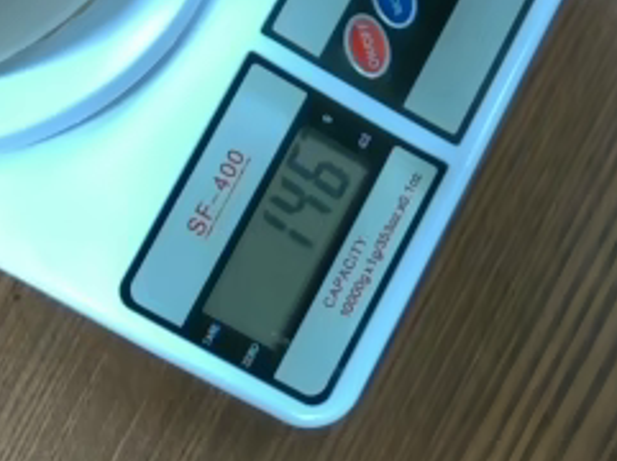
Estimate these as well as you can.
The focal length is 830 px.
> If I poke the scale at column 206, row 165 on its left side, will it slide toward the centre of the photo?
yes
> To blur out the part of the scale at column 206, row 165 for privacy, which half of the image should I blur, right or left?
left
